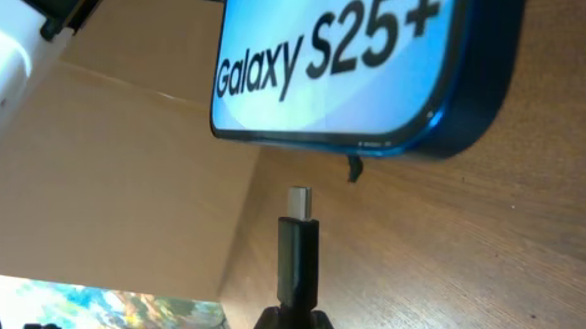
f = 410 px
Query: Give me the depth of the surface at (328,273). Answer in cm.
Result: 50.5 centimeters.
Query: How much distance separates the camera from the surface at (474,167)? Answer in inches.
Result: 13.5 inches.
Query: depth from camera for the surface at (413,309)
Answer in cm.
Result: 36.3 centimeters.
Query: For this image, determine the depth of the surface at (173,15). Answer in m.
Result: 0.760 meters.
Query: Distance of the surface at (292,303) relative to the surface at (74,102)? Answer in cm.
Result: 78.1 centimeters.
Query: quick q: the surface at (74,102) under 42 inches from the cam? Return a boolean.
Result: True
